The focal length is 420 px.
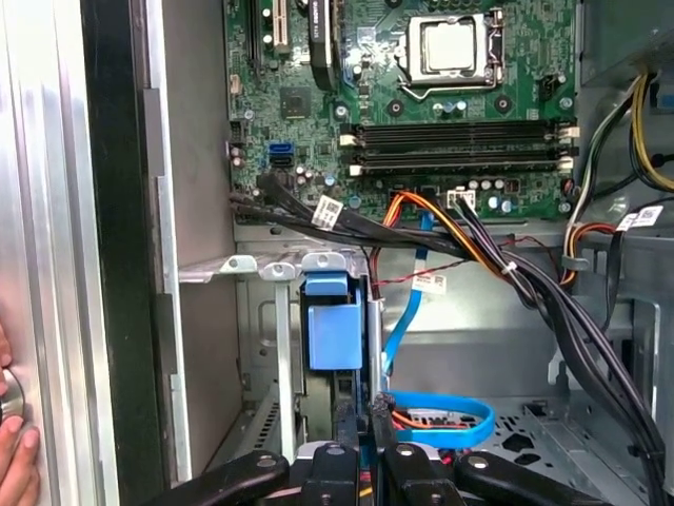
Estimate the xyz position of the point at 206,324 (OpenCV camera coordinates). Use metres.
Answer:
(-0.079, 0.040, 0.256)

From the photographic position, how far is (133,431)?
6.22 inches

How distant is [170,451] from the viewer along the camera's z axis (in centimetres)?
16.3

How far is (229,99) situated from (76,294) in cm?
20.1

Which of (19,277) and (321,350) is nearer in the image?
(321,350)

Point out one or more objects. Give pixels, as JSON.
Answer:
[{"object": "blue data cable", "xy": [451, 438]}]

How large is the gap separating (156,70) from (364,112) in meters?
0.17

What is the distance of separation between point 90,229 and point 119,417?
225 mm

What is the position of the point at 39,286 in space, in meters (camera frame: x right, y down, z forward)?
(-0.242, 0.022, 0.338)

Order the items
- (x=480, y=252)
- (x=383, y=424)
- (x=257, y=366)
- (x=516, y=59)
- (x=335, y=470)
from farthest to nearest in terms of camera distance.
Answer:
(x=257, y=366), (x=516, y=59), (x=480, y=252), (x=383, y=424), (x=335, y=470)

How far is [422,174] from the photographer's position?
29.0 cm

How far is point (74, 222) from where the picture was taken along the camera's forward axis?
332 millimetres

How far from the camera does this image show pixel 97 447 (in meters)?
0.35

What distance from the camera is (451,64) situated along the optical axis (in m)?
0.28

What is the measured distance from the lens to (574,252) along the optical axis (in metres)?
0.27

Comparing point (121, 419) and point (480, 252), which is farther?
point (480, 252)

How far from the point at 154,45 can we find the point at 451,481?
16.8cm

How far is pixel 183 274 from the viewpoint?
17.5 cm
